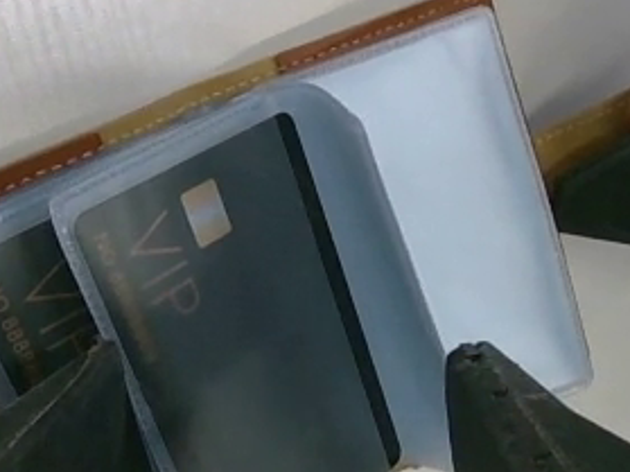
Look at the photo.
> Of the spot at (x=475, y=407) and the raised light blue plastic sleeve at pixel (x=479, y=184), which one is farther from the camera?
raised light blue plastic sleeve at pixel (x=479, y=184)
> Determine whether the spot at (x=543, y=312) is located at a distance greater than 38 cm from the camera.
No
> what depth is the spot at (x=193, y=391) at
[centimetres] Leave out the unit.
16.6
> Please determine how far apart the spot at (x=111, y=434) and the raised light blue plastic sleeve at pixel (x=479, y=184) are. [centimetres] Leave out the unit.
10.5
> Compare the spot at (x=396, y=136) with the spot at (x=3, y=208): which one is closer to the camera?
spot at (x=3, y=208)
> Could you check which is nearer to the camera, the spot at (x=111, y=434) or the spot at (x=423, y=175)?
spot at (x=111, y=434)
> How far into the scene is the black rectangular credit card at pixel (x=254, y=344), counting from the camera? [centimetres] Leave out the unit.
17.3
